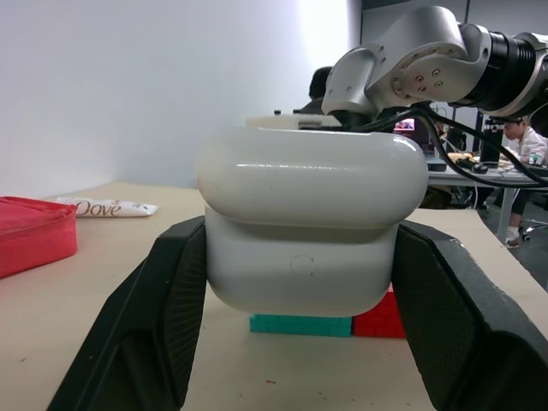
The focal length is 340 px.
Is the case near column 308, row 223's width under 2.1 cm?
no
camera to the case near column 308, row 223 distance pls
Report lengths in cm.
7.8 cm
